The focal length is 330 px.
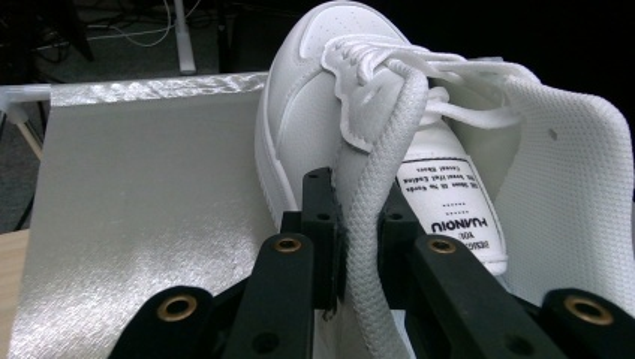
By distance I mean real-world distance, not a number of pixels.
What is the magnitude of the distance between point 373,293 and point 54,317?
0.502 ft

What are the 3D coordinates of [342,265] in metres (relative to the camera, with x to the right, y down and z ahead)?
(0.006, 0.022, 0.085)

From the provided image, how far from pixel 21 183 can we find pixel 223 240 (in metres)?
1.296

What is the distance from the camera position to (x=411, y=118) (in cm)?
8.5

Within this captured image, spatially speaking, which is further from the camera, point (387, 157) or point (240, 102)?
point (240, 102)

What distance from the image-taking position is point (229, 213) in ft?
0.643

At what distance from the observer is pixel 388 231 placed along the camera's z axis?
0.259 ft

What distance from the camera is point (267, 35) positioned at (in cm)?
109.7

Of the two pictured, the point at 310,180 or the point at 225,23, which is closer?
the point at 310,180

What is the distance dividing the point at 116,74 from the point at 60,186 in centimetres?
155.9

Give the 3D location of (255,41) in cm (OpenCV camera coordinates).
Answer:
(-20.4, -45.5, 106.3)

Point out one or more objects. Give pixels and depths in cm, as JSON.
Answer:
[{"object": "shelf", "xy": [150, 186], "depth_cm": 19.8}]

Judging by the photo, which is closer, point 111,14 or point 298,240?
point 298,240

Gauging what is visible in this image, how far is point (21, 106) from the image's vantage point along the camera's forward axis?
0.772ft

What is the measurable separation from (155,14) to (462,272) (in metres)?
2.181

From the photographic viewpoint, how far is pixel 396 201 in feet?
0.285

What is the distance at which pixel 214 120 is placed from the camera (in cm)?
24.2

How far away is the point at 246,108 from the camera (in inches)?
10.09
